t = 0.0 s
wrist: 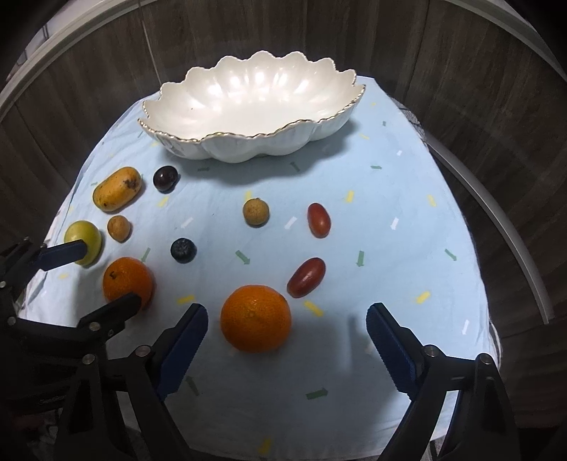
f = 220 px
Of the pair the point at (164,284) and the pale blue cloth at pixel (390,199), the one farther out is the pale blue cloth at pixel (390,199).
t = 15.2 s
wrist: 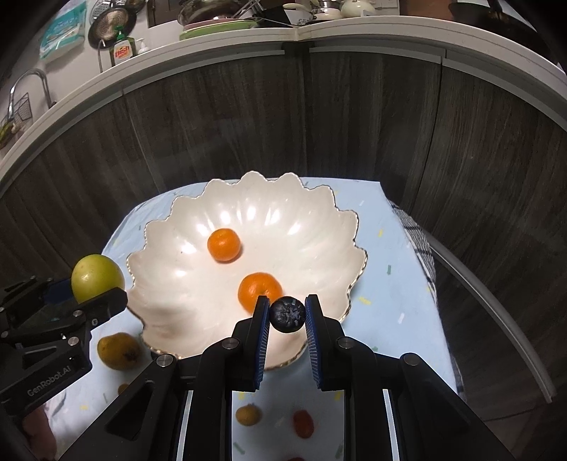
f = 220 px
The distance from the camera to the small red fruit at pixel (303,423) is 15 cm.
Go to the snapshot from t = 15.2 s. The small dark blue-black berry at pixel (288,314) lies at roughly 11 cm from the camera.
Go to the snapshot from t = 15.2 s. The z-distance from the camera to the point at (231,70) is 37 cm.
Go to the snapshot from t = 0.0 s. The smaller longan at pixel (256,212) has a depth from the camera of 17 cm.
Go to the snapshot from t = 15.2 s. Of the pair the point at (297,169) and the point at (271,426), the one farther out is the point at (297,169).
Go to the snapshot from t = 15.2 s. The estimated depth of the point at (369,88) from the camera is 32 cm.
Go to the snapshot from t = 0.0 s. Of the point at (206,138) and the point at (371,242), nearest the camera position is the point at (206,138).
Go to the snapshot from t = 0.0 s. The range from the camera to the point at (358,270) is 16 cm.
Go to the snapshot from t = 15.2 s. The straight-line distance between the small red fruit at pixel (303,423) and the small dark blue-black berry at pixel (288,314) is 13 cm.
